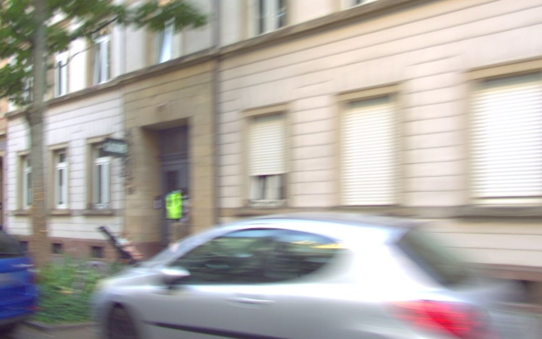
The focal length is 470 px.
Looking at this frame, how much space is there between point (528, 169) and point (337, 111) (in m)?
2.96

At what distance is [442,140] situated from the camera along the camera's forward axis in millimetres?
7608

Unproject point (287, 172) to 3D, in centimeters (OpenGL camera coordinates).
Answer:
(29, -6, -919)

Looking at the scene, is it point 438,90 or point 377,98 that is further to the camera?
point 377,98

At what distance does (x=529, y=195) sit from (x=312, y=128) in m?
3.48

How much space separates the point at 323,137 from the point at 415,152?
1.62 meters

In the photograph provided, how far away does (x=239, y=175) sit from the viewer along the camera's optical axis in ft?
31.6

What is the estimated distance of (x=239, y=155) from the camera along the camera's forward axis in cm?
967

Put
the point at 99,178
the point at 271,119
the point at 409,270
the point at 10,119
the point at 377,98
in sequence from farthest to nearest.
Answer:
1. the point at 10,119
2. the point at 99,178
3. the point at 271,119
4. the point at 377,98
5. the point at 409,270

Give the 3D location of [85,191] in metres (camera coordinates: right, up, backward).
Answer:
(-5.23, -0.57, -12.55)

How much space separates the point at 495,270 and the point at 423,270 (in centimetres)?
75

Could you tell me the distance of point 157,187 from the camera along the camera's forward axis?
459 inches

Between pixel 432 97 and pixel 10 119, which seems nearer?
pixel 432 97

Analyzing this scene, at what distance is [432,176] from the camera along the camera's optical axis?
765 centimetres

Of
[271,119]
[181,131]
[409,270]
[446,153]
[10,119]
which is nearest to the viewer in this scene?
[409,270]

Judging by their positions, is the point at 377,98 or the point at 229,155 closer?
the point at 377,98

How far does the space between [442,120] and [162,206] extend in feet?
22.5

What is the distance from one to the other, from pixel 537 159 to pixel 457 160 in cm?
98

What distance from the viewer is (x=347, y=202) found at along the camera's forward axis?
333 inches

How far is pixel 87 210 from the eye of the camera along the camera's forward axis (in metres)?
12.3

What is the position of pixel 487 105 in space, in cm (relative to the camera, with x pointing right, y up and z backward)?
(313, 89, -752)

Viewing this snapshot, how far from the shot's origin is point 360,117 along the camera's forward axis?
8.55 metres

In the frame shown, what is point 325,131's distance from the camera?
28.4 feet
